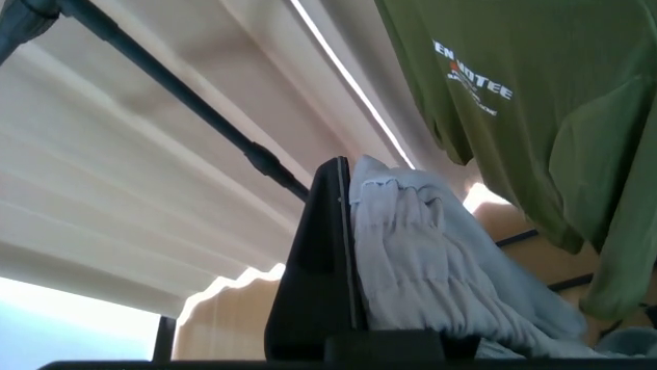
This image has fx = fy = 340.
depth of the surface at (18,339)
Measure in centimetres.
about 112.2 cm
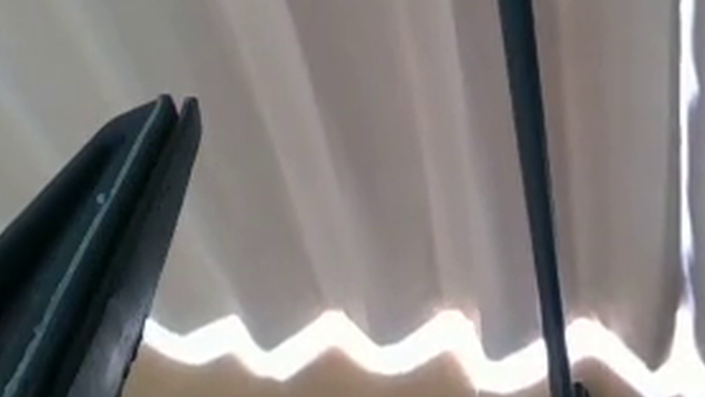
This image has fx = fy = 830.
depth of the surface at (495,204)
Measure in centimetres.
about 97.9 cm
